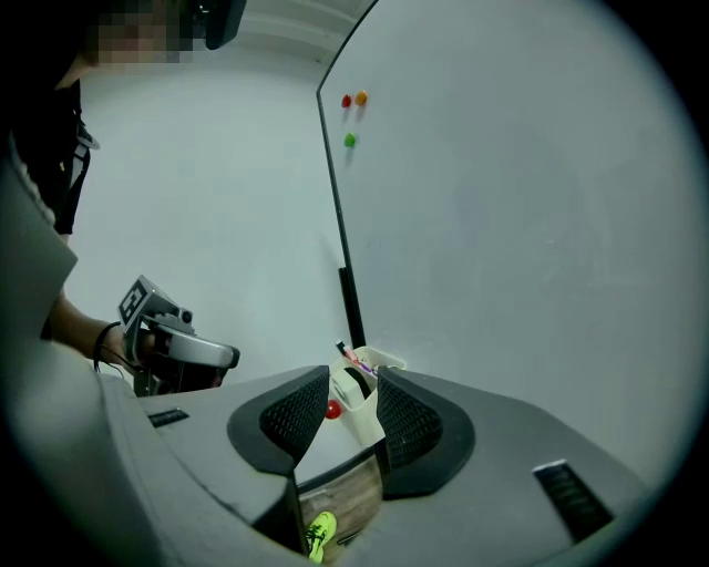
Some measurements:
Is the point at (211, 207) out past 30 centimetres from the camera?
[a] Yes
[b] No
[a] Yes
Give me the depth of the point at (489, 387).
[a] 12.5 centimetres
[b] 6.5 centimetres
[a] 12.5 centimetres
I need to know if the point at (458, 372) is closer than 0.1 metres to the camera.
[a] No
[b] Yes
[a] No
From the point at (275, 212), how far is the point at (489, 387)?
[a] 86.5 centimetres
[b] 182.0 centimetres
[a] 86.5 centimetres
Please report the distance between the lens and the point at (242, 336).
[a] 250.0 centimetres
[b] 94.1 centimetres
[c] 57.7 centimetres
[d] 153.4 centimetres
[c] 57.7 centimetres
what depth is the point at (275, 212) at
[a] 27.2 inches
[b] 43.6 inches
[a] 27.2 inches
